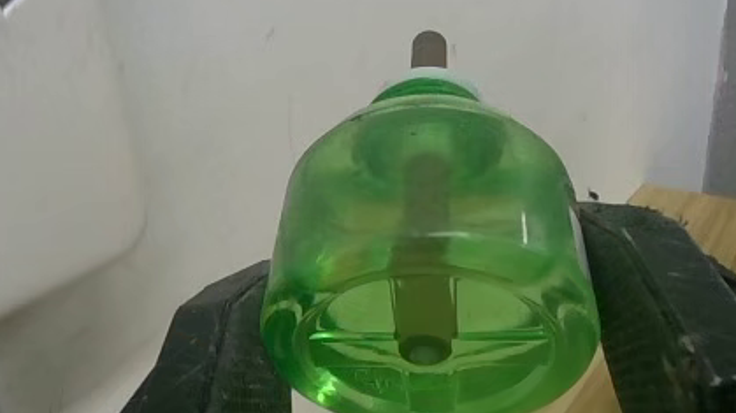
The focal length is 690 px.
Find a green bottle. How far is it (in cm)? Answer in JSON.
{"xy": [429, 303], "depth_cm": 8.3}
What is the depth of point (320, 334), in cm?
8.7
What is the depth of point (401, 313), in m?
0.084
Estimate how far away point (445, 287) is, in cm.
8.1
